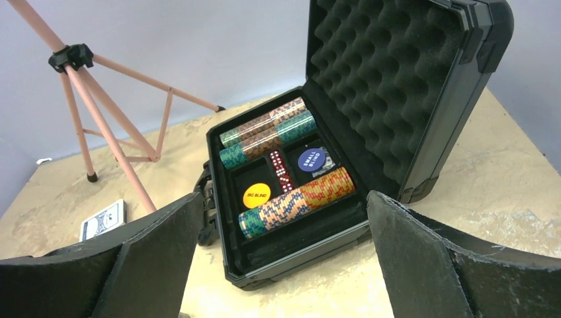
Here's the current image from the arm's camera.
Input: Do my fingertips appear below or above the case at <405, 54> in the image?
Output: below
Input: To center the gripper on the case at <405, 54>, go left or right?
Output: right
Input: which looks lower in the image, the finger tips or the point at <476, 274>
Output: the point at <476, 274>
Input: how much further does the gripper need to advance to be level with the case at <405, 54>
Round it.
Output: about 19 cm
